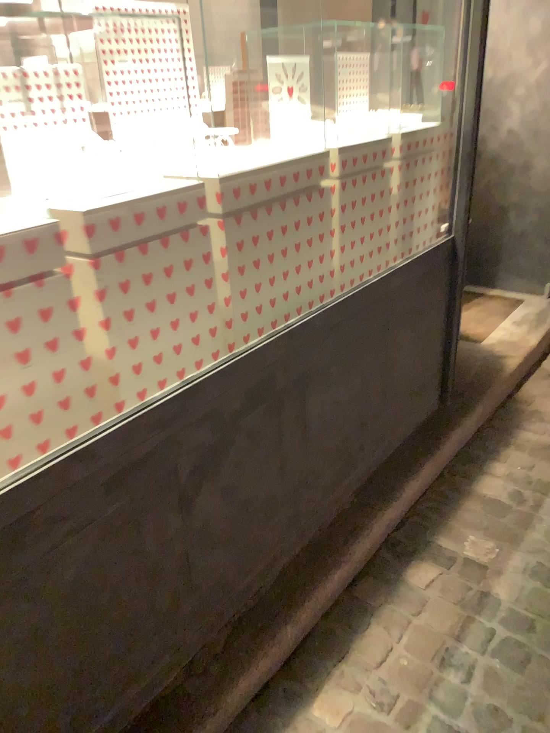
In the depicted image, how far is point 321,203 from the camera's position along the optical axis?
6.10ft

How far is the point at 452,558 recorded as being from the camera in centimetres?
185

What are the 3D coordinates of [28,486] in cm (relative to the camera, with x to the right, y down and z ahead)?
(-39, 21, 98)

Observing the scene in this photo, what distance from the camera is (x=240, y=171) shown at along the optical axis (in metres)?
1.55

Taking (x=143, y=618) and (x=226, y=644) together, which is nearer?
(x=143, y=618)

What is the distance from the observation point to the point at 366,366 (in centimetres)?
188

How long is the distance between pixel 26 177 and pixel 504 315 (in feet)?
8.72

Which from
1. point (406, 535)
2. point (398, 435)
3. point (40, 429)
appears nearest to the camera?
point (40, 429)

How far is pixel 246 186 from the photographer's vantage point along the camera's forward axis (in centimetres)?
158

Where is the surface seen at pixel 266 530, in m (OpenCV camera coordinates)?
(-0.02, 0.46, 1.63)

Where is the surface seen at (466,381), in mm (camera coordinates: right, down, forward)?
(832, 96, 2623)

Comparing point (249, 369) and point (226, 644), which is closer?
point (249, 369)

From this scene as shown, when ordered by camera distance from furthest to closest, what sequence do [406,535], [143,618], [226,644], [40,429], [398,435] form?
[398,435] > [406,535] > [226,644] > [143,618] > [40,429]

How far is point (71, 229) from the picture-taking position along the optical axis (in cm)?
118

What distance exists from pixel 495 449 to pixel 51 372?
179 centimetres

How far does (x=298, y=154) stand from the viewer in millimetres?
1791

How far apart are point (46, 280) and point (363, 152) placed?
1278 mm

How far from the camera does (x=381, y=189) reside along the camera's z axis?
2148mm

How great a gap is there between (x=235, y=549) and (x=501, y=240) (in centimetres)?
280

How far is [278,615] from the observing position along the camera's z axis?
1572mm

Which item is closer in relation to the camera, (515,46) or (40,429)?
(40,429)

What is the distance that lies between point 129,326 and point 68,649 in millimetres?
652

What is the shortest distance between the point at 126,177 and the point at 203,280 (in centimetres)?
30
